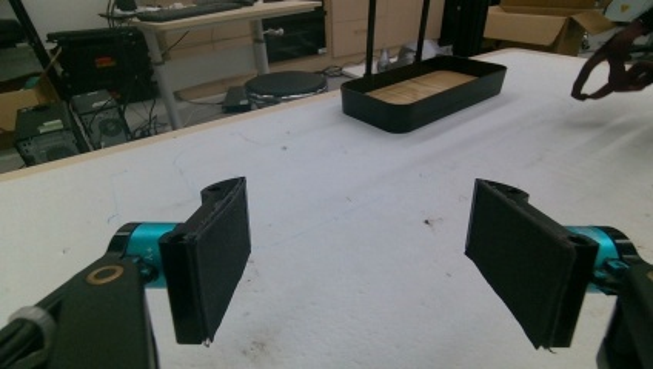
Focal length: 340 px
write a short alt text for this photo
an open robot gripper over a white table with a black-rimmed wooden tray toward the back.
How far does point <586, 217> sit from the tray at <416, 113>?
0.5ft
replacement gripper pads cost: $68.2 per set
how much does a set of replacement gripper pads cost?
a set costs $68.2.
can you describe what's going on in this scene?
a two-fingered gripper with black pads and teal parts is held open over a white, slightly marked table. a black tray with a wood-look base sits near the far edge, and part of another dark object shows at the right. behind the table is a cluttered room with a desk, computer cases and cardboard boxes.
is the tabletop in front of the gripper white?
yes, it's white
